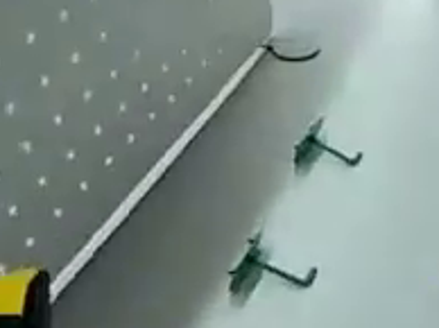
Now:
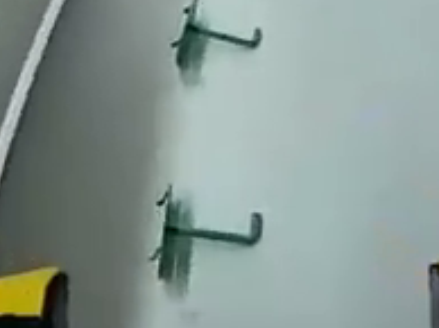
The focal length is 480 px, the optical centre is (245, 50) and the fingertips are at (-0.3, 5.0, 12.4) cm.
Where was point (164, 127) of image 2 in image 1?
[268, 203]
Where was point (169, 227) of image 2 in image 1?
[249, 257]
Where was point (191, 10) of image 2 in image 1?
[315, 127]
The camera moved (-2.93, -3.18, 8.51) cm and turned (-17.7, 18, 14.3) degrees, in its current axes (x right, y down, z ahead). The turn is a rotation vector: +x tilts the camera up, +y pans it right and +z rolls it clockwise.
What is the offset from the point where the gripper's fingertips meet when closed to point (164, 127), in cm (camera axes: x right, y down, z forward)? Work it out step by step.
Match in image 1: (268, 203)
Lens distortion: small
Corrected for the turn = (268, 203) rotated by (17.7, -18, -14.3) degrees = (136, 61)
Disparity in y = 61 - 127 = -66 px
Pixels from centre = 61 - 50 = 11 px
Depth = (focal length * move down - pixels from centre * move ahead) / disparity = (480 * (-3.18) - 11 * 8.51) / (-66) = (-1526.4 - 93.61) / (-66) = -1620.01 / (-66) = 24.5 cm
Right of the camera = (x - centre x) * depth / focal length = (164 - 245) * 24.5 / 480 = -4.1 cm
Down from the camera = (y - centre y) * depth / focal length = (127 - 50) * 24.5 / 480 = 3.9 cm
Offset = (right, down, depth) - fingertips = (-4.1, 3.9, 24.5) - (-0.3, 5.0, 12.4) = (-3.8, -1.1, 12.1) cm
Is that point where the fingertips would close? no
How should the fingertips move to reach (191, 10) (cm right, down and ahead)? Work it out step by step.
Match in image 1: (315, 127)
Lens distortion: small
Corrected for the turn = (315, 127) rotated by (17.7, -18, -14.3) degrees = (161, -23)
Disparity in y = -23 - 10 = -33 px
Pixels from centre = -23 - 50 = -73 px
Depth = (focal length * move down - pixels from centre * move ahead) / disparity = (480 * (-3.18) - (-73) * 8.51) / (-33) = (-1526.4 - (-621.23)) / (-33) = -905.17 / (-33) = 27.4 cm
Right of the camera = (x - centre x) * depth / focal length = (191 - 245) * 27.4 / 480 = -3.1 cm
Down from the camera = (y - centre y) * depth / focal length = (10 - 50) * 27.4 / 480 = -2.3 cm
Offset = (right, down, depth) - fingertips = (-3.1, -2.3, 27.4) - (-0.3, 5.0, 12.4) = (-2.8, -7.3, 15.0) cm
Is that point where the fingertips would close? no
